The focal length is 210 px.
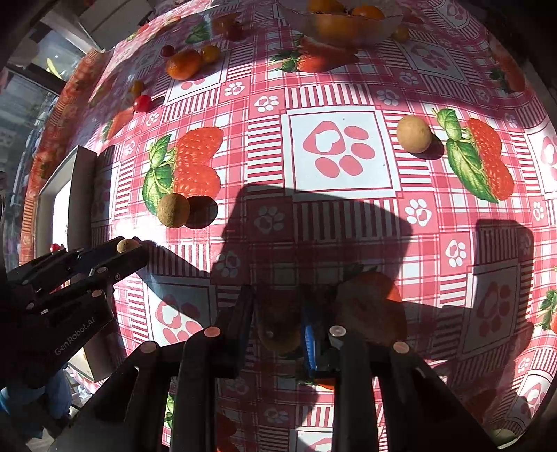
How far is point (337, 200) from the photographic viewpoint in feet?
0.416

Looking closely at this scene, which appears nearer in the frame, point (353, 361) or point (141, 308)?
point (353, 361)

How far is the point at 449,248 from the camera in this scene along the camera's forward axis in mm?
105

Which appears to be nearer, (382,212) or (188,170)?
(382,212)

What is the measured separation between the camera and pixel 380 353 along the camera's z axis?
2.67 inches

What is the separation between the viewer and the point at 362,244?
0.121m

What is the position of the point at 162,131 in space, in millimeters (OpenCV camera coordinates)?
(-107, -103, 169)

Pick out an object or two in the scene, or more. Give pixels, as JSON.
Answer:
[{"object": "clear bowl", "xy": [334, 27]}]

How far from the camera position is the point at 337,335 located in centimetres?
7.7

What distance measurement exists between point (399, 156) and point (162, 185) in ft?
0.604

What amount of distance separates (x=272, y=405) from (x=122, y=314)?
0.537ft

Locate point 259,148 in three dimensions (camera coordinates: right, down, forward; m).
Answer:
(-0.009, -0.063, 0.141)

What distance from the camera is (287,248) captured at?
0.432 feet

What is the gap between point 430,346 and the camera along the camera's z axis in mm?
102

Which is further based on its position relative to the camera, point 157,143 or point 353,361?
point 157,143

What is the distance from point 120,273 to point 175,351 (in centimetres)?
8.7

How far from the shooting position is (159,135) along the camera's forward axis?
0.554 feet

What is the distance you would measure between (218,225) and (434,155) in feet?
0.536
